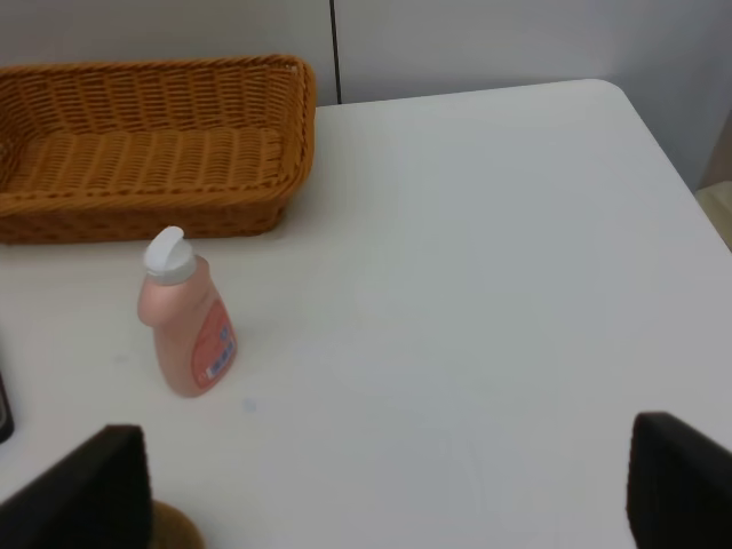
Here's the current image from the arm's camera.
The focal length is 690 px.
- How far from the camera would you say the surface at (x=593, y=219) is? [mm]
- 554 millimetres
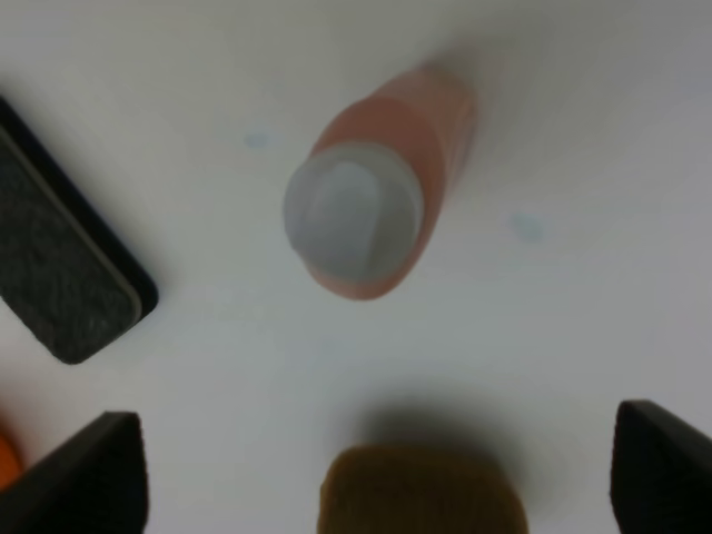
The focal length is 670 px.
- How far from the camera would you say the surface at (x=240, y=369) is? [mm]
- 284 millimetres
